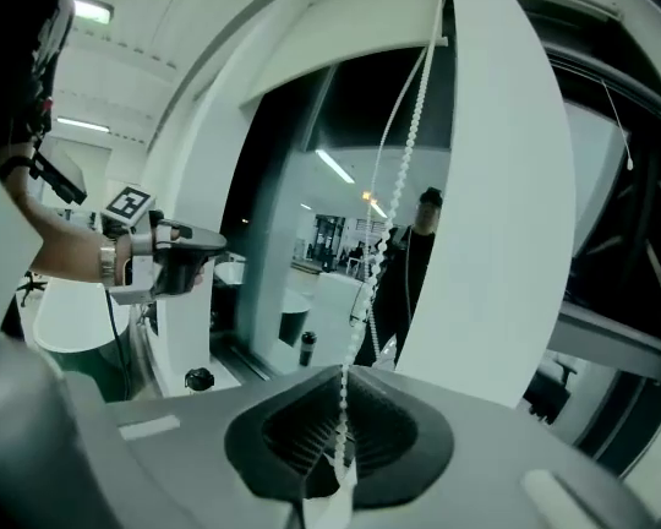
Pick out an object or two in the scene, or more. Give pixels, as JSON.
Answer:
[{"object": "blind", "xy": [364, 31]}, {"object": "bead chain", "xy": [395, 194]}, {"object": "bead cord", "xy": [343, 392]}]

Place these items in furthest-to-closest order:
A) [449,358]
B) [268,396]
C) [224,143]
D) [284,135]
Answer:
1. [284,135]
2. [224,143]
3. [449,358]
4. [268,396]

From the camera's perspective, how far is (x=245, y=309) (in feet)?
3.088

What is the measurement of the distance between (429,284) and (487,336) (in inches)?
1.85

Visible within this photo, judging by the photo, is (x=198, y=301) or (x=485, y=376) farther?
(x=198, y=301)

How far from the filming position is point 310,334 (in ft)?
2.989

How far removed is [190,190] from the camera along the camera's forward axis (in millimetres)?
557

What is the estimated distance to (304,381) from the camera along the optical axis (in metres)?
0.079

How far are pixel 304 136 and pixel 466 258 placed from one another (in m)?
1.036

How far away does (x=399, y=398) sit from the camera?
6.2 cm

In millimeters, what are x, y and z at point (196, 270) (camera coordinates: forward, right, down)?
(263, -213, 6)

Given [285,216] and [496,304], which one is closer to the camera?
[496,304]

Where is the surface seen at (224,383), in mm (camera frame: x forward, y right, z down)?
(642, -460, 492)

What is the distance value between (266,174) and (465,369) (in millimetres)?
1046

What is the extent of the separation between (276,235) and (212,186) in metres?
0.376

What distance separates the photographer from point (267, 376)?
2.400 ft

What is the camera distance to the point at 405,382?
0.075m

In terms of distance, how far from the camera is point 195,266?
0.260 meters
